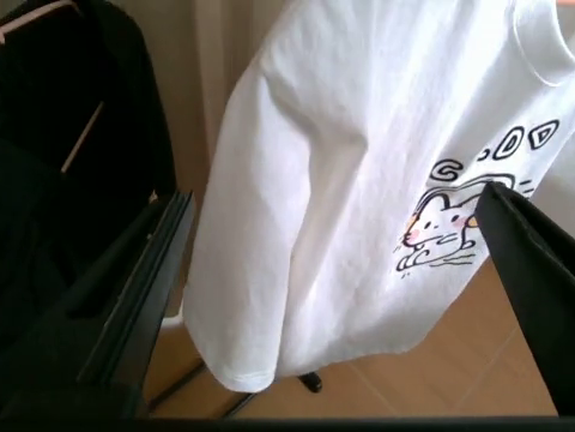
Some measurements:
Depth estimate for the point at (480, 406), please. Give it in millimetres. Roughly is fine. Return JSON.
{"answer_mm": 1166}
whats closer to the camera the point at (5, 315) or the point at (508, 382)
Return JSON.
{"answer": "point at (5, 315)"}
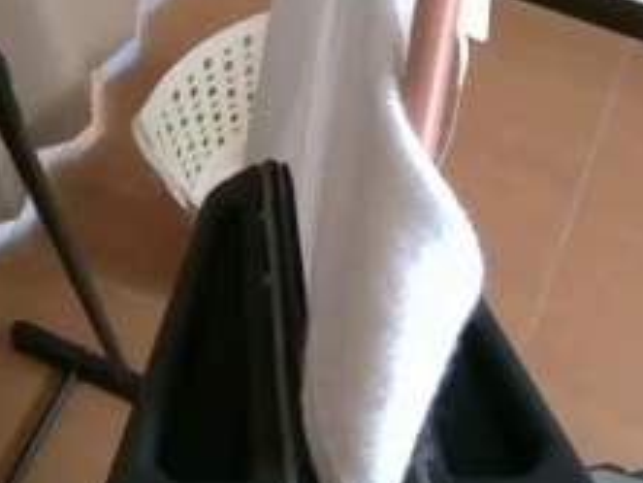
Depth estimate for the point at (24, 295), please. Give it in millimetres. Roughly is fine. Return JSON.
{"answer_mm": 1452}
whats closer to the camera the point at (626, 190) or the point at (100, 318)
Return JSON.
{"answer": "point at (100, 318)"}
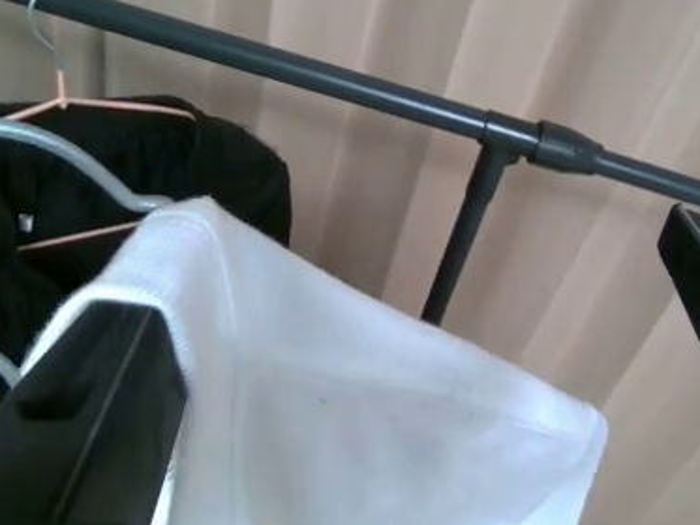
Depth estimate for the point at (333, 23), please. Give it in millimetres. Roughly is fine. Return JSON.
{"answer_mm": 622}
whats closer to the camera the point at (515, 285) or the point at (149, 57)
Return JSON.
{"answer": "point at (149, 57)"}
